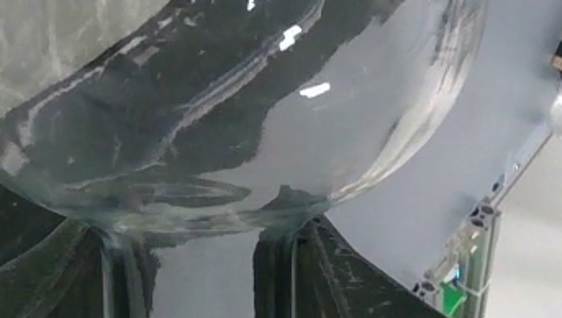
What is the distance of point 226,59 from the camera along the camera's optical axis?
0.081 meters

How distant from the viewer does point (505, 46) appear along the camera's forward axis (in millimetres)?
649

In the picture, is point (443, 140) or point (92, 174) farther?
point (443, 140)

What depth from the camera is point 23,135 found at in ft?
0.283

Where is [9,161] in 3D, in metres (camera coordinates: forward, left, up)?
(0.090, 0.036, 0.000)

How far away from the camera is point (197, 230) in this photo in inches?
3.89

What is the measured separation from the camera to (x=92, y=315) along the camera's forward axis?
104 millimetres

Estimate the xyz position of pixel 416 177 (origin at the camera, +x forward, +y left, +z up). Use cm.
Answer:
(62.9, -11.8, -1.6)

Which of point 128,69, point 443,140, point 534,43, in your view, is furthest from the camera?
point 534,43

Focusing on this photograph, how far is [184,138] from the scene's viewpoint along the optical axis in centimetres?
8.4

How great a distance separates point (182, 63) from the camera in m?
0.080

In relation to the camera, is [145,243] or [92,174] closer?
[92,174]

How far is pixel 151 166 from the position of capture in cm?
8.6

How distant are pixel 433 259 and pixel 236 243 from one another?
0.693 metres

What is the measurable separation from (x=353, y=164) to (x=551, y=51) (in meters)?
0.737

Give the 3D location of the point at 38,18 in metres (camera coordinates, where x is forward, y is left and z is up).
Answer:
(0.079, 0.028, 0.016)

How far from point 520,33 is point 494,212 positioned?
0.237 m

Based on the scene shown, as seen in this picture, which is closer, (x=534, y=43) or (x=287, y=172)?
(x=287, y=172)

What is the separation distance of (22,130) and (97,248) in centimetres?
2.9

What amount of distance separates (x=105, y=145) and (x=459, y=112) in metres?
0.580

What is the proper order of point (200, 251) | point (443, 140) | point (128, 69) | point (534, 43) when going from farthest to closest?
point (534, 43) > point (443, 140) > point (200, 251) > point (128, 69)

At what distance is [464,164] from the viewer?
71.3cm

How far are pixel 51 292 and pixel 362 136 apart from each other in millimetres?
44
